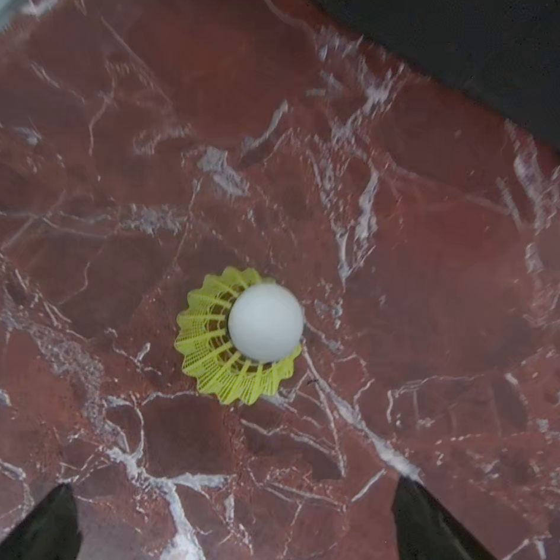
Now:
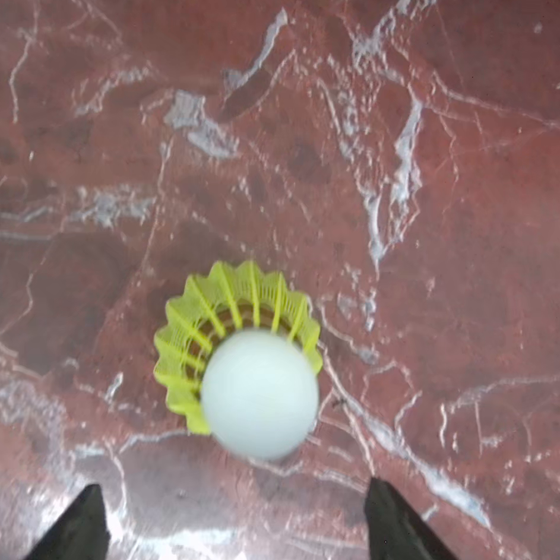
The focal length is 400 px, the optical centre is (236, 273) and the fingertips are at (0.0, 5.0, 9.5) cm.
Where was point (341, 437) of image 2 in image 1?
[312, 408]
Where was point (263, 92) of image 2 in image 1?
[268, 154]
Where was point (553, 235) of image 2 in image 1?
[469, 274]
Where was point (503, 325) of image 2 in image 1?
[434, 335]
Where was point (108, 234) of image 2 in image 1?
[149, 239]
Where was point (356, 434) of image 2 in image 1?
[324, 407]
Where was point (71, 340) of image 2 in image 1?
[113, 314]
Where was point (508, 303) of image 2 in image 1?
[437, 319]
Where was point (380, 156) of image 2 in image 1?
[348, 205]
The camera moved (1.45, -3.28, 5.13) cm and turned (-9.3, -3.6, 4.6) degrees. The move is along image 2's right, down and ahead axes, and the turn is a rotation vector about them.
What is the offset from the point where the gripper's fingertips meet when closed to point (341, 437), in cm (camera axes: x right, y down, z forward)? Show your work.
Match in image 1: (312, 408)
Lens distortion: small
With the camera's turn undone = (312, 408) rotated by (9.3, 3.6, -4.6) degrees = (343, 333)
Parallax in y = 333 − 437 = -104 px
Pixels from centre = 333 − 273 = 60 px
Depth = (focal length × move down − pixels from centre × move ahead) / parallax = (400 × (-3.28) − 60 × 5.13) / (-104) = (-1312 − 307.8) / (-104) = -1619.8 / (-104) = 15.6 cm
Right of the camera ≈ 4.1 cm
Down from the camera ≈ 6.0 cm
Offset = (right, down, depth) − fingertips = (4.1, 6.0, 15.6) − (0.0, 5.0, 9.5) = (4.1, 1.0, 6.1) cm
Would closing now pinch that exact spot? no
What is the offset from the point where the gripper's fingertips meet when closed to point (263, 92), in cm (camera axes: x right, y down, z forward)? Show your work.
Match in image 1: (268, 154)
Lens distortion: small
With the camera's turn undone = (268, 154) rotated by (9.3, 3.6, -4.6) degrees = (283, 75)
Parallax in x = 283 − 263 = 20 px
Pixels from centre = 283 − 236 = 47 px
Depth = (focal length × move right − pixels from centre × move ahead) / parallax = (400 × 1.45 − 47 × 5.13) / 20 = (580 − 241.11) / 20 = 338.89 / 20 = 16.9 cm
Right of the camera ≈ 1.1 cm
Down from the camera ≈ -7.1 cm
Offset = (right, down, depth) − fingertips = (1.1, -7.1, 16.9) − (0.0, 5.0, 9.5) = (1.1, -12.1, 7.4) cm
Would closing now pinch that exact spot? no
